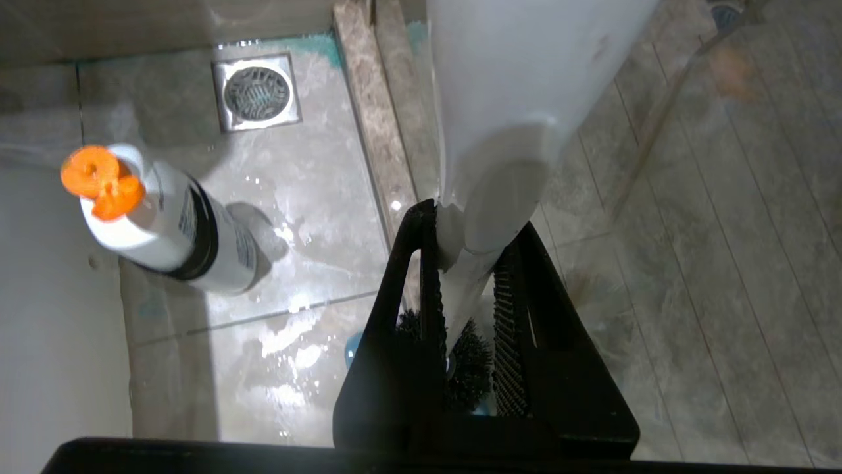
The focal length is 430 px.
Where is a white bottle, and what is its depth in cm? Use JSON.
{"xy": [179, 236], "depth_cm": 30.4}
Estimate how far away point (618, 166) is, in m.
0.582
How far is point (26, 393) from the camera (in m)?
0.322
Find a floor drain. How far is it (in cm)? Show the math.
Position in the image: (255, 87)
Edges: (224, 93), (289, 93)
Apparent size = 289 - 224 = 65 px
Actual size ≈ 8.2 cm
Distance = focal length * actual size / apparent size = 430 * 8.2 / 65 = 54.2 cm
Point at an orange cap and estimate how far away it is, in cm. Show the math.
Position in the image: (97, 178)
Edges: (86, 198), (121, 163)
Apparent size = sqrt((121 - 86)^2 + (198 - 163)^2) = 49 px
Actual size ≈ 2.7 cm
Distance = focal length * actual size / apparent size = 430 * 2.7 / 49 = 23.7 cm
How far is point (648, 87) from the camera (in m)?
0.622
